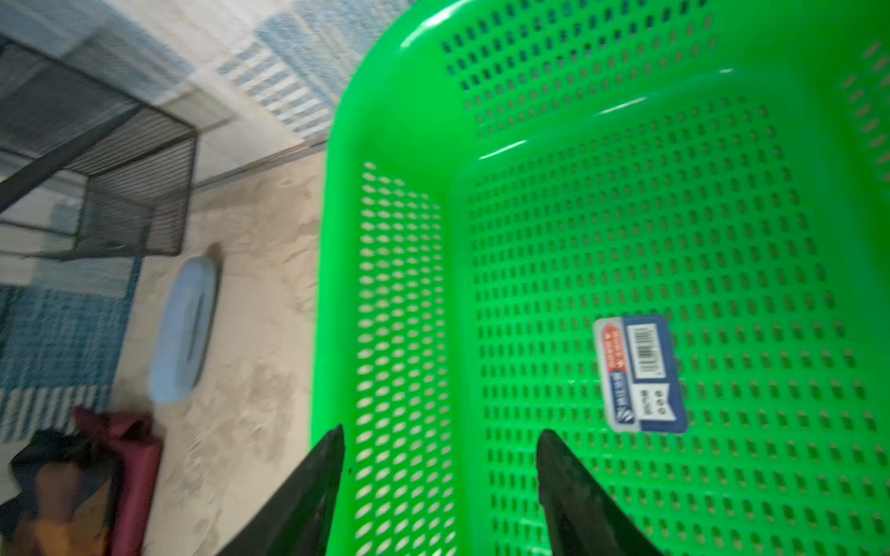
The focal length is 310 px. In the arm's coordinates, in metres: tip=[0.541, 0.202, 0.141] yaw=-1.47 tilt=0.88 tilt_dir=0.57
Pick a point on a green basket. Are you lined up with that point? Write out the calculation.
Green basket: pixel (585, 161)
Where the gripper would land if it went straight down: (528, 413)
Error right in the image ≈ 0.052 m
Error up in the image ≈ 0.147 m
Image right, in the arm's axes = (cos(yaw), sin(yaw)) = (cos(-1.47), sin(-1.47)) = (0.101, -0.995)
Image up, in the arm's axes = (-sin(yaw), cos(yaw)) = (0.995, 0.101)
Move = error right · image right + error up · image up = 0.052 · (0.101, -0.995) + 0.147 · (0.995, 0.101) = (0.152, -0.037) m
Target = tip + move = (0.541, 0.202) + (0.152, -0.037) = (0.693, 0.165) m
Length of the move = √(0.152² + (-0.037)²) = 0.156 m
Lined up (within 0.02 m)? 0.156 ≥ 0.02, so no
